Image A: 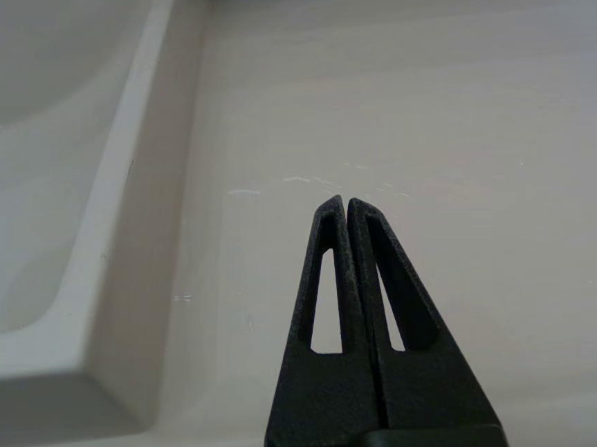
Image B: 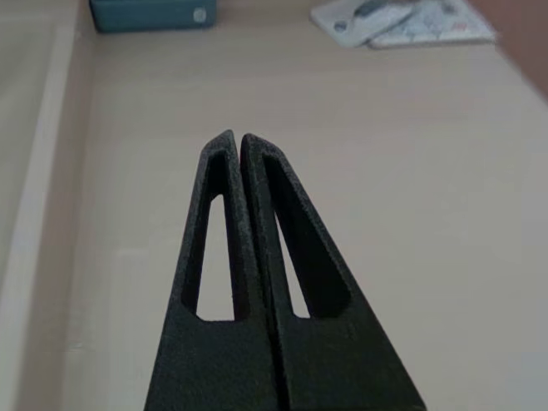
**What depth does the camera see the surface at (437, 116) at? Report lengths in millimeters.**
The surface at (437, 116) sits about 445 mm away.

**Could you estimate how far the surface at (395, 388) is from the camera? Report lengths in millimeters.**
I'd estimate 75 mm.

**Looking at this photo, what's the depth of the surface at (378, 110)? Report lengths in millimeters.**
About 445 mm from the camera.

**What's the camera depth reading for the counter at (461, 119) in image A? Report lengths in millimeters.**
It's about 288 mm away.

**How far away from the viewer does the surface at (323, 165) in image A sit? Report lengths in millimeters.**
Its depth is about 276 mm.

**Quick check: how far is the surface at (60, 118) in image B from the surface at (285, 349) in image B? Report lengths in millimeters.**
~299 mm

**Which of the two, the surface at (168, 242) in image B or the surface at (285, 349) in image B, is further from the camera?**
My answer is the surface at (168, 242) in image B.

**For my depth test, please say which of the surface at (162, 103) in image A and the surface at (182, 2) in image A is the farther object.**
It would be the surface at (182, 2) in image A.

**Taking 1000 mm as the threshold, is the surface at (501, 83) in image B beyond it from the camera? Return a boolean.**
false

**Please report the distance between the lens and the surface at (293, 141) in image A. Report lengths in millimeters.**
Around 291 mm.

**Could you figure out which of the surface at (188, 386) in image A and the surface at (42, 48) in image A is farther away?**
The surface at (42, 48) in image A lies farther out.

